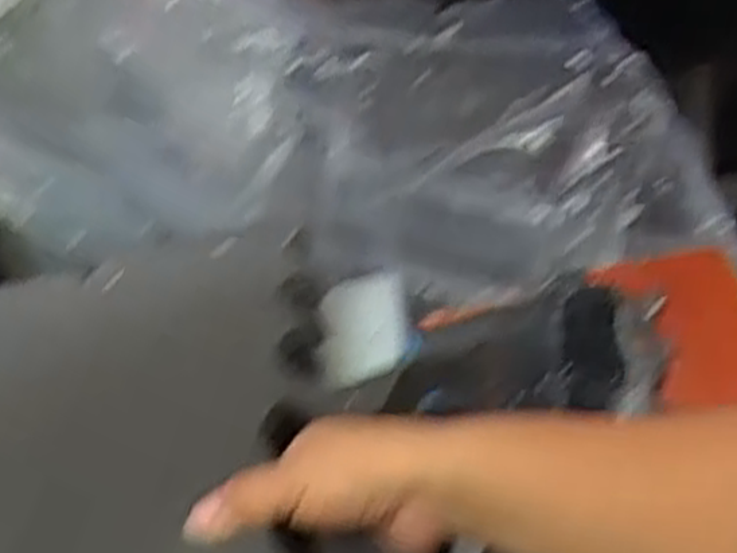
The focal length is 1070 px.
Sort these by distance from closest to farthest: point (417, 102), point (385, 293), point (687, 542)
point (687, 542), point (385, 293), point (417, 102)

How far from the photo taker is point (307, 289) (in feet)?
2.428

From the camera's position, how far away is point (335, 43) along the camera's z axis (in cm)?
78.5

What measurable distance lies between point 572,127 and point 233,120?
252 millimetres

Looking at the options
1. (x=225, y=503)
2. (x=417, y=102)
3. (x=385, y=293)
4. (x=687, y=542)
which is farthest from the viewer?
(x=417, y=102)

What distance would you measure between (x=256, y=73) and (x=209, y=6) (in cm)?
6.4

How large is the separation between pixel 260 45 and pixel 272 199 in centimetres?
11.4

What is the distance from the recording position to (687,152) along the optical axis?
823 millimetres

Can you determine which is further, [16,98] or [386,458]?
[16,98]

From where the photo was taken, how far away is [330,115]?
32.37 inches

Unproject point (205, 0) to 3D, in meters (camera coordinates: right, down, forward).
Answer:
(-0.116, -0.196, 0.749)

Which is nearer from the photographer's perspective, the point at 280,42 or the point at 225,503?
the point at 225,503

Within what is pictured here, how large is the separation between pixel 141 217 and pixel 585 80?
33.6 cm

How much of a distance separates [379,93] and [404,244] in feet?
0.393

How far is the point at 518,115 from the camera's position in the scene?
78.6 centimetres

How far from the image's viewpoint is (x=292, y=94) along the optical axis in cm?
80.8

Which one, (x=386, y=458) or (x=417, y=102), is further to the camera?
(x=417, y=102)

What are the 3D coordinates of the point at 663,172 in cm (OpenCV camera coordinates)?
(22.1, -7.8, 82.1)

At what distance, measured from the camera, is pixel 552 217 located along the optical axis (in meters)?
0.801

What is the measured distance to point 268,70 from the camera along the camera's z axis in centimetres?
79.1

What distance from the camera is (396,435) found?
1.634 feet

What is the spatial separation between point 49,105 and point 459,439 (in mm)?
361

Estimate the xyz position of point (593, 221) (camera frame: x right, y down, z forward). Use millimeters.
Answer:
(169, -42, 822)
